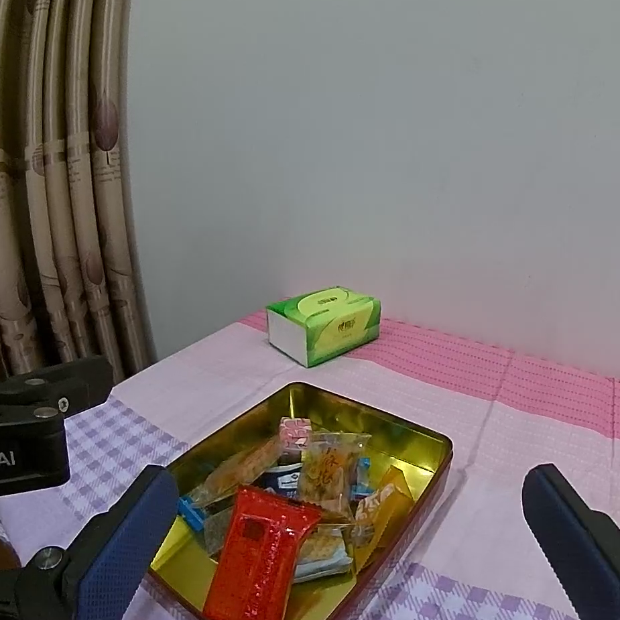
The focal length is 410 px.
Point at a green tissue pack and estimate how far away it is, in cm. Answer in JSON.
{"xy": [314, 327], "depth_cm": 51.3}
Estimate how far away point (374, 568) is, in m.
0.23
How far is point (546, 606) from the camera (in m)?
0.23
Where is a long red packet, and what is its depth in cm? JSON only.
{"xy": [246, 599], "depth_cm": 22.3}
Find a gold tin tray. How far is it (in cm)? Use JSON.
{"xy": [395, 436], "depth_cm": 37.1}
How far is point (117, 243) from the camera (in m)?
0.92
